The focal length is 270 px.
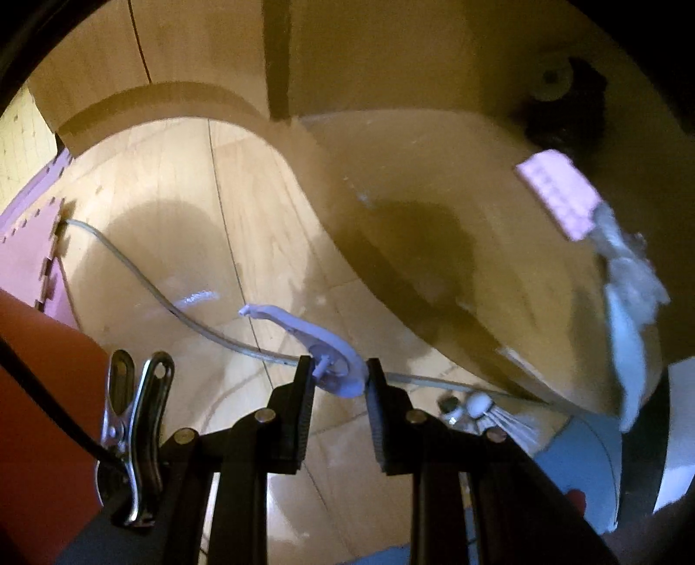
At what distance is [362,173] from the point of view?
0.15m

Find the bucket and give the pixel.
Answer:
(39, 347)

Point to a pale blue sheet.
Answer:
(630, 347)

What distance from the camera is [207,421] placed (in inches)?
7.80

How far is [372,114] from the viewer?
0.17 metres

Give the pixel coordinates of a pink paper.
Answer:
[560, 195]

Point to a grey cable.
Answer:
(130, 265)

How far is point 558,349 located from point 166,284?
1.109 feet

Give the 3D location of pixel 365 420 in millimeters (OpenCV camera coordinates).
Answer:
(25, 107, 215)

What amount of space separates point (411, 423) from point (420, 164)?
15.4cm

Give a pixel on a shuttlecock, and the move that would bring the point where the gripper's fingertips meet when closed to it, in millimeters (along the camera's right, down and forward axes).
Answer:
(499, 417), offset (151, 77, 65)

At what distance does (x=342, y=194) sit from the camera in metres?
0.16

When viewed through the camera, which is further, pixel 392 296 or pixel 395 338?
pixel 395 338

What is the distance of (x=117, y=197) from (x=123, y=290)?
0.16 m

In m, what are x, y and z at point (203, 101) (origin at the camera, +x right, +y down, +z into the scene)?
(-0.201, -0.295, 0.283)

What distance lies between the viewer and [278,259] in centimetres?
25.5

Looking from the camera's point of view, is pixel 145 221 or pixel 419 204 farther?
pixel 145 221

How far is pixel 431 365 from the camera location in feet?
0.77

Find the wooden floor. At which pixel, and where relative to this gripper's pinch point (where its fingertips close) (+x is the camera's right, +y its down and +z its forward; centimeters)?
(182, 244), offset (-16.6, -9.2, 11.9)

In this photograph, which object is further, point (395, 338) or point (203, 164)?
point (203, 164)

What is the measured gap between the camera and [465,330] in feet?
0.47

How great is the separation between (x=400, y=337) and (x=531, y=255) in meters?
0.14

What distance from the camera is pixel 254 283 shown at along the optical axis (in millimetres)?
244
